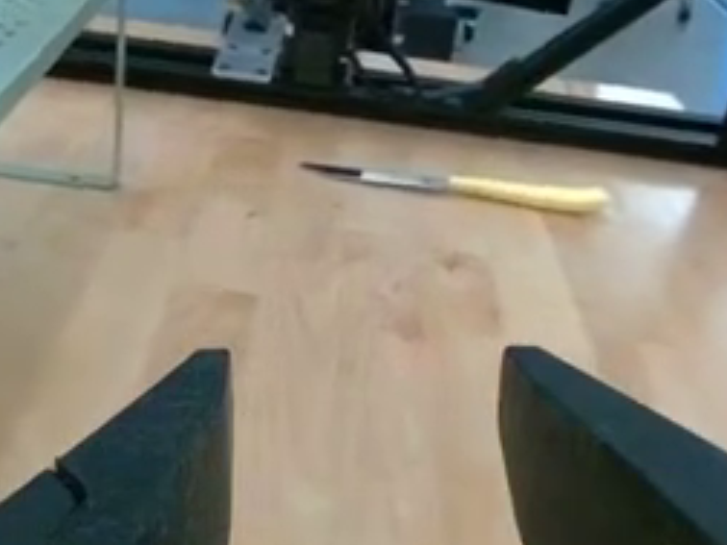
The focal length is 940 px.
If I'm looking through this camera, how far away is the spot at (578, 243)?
Approx. 64.3 cm.
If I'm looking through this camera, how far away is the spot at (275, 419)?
Approx. 44.0 cm.
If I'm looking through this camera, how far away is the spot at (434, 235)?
Approx. 62.0 cm.
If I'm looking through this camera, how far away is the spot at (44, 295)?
Approx. 49.3 cm.
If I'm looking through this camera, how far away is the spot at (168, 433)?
Approx. 8.2 cm.
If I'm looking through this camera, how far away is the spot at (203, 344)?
Approx. 47.9 cm.
